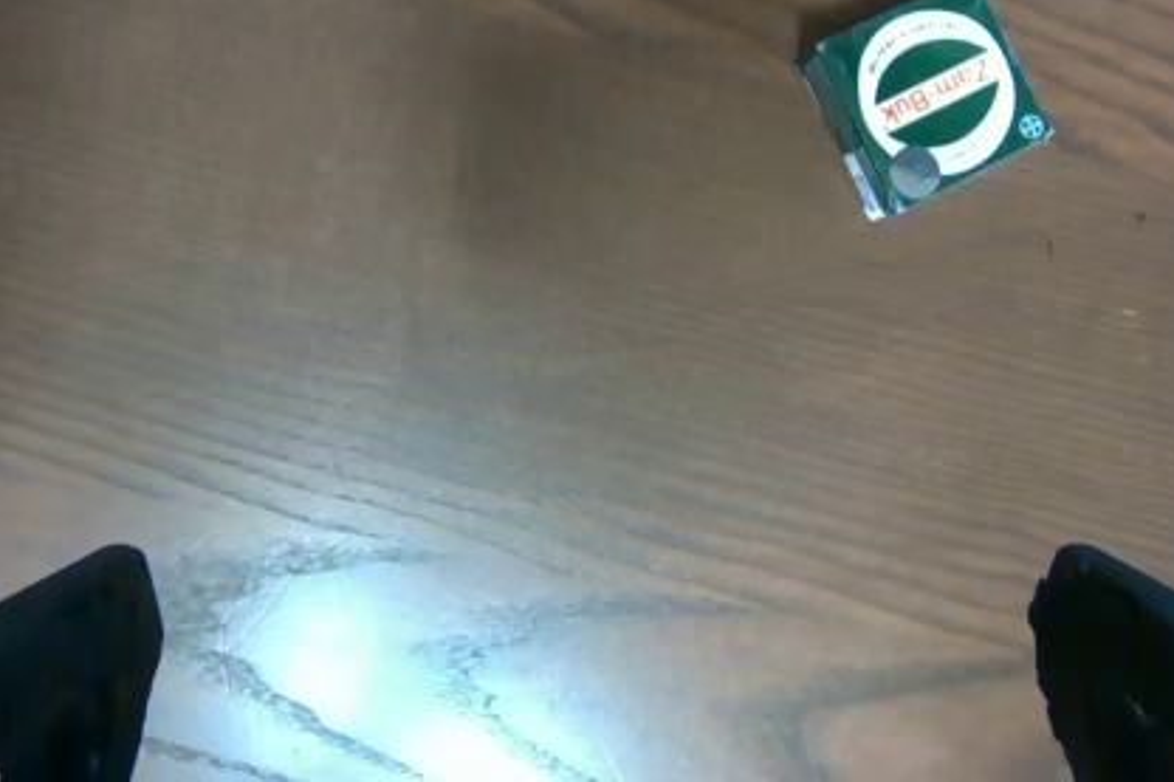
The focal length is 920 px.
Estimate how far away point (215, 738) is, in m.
0.291
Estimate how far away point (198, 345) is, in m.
0.299
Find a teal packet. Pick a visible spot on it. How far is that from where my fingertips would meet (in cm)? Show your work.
Where the fingertips would meet: pixel (580, 600), depth ≈ 9.5 cm
Teal packet: pixel (915, 80), depth ≈ 30.6 cm
Forward = object depth − fingertip depth = 30.6 − 9.5 = 21.1 cm
Right of the fingertips ≈ 11.0 cm
Down from the fingertips ≈ -9.9 cm
Straight-line distance = √(forward² + right² + down²) = √(21.1² + 11.0² + (-9.9)²) = 25.8 cm
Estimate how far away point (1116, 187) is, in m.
0.338
